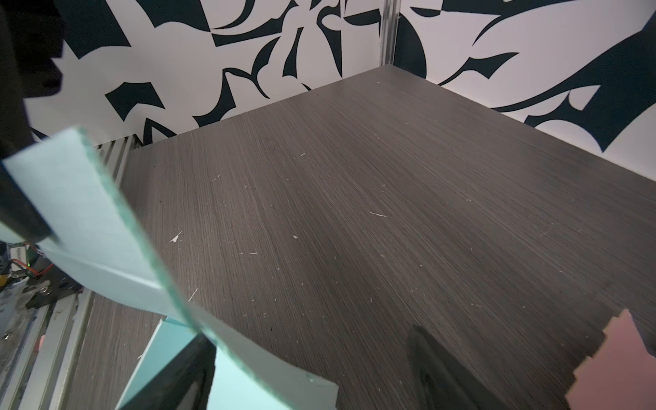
Which is at less depth: the point at x=511, y=168 or the point at x=459, y=144?
A. the point at x=459, y=144
B. the point at x=511, y=168
B.
At what distance from the camera does the point at x=153, y=203 appear?
A. 7.7 in
B. 3.8 in
C. 15.5 in
D. 1.9 in
C.
Which one is farther, camera-wise: the point at x=188, y=111 or the point at x=516, y=305?
A. the point at x=516, y=305
B. the point at x=188, y=111
B.
What's the camera's distance to the point at x=278, y=270?
A. 11.0 in
B. 23.7 in
A.
what is distance of the point at x=552, y=375 to the camera
A. 1.6 in
B. 3.5 in
C. 7.3 in
C.
Please determine how far apart the point at x=459, y=144 and the point at x=552, y=375 are.
A. 6.1 in
B. 12.3 in
C. 3.1 in
B.
